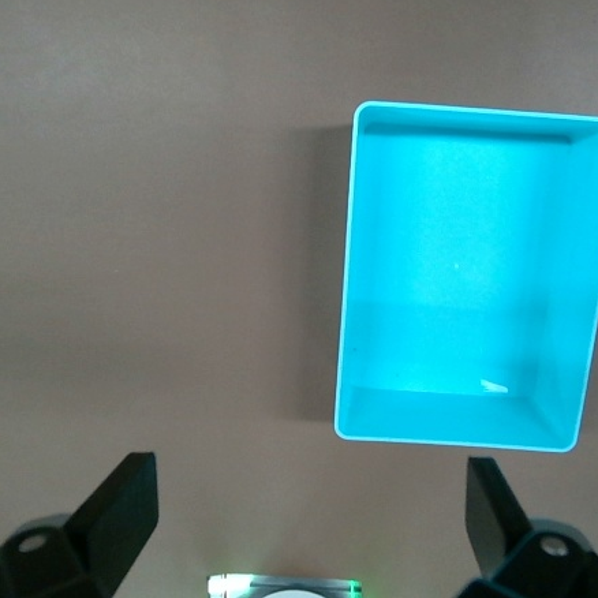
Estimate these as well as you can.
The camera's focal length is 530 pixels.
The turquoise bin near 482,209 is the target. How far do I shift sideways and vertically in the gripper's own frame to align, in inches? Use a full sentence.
Aligning the claw with the turquoise bin near 482,209 in gripper coordinates takes 6.1 in right and 3.2 in up.
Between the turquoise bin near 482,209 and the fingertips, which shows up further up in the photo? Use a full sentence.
In the photo, the turquoise bin near 482,209 appears further up.
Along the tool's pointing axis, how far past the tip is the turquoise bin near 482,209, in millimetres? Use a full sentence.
The forward offset of the turquoise bin near 482,209 from the gripper's fingertips along the tool axis is 412 mm.
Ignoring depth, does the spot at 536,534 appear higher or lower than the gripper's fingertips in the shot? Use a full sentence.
In the shot, the spot at 536,534 appears lower than the gripper's fingertips.
